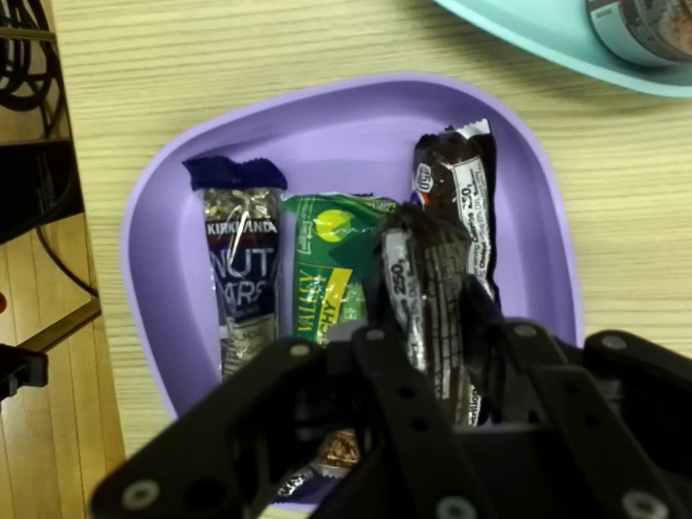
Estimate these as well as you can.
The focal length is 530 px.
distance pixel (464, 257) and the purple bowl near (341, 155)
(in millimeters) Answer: 94 millimeters
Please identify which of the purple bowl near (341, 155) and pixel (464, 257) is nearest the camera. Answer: Pixel (464, 257)
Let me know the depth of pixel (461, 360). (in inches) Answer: 5.7 inches
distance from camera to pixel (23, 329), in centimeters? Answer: 110.6 centimeters
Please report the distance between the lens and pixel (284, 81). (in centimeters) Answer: 22.7 centimeters
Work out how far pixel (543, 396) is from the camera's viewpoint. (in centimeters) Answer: 9.9 centimeters
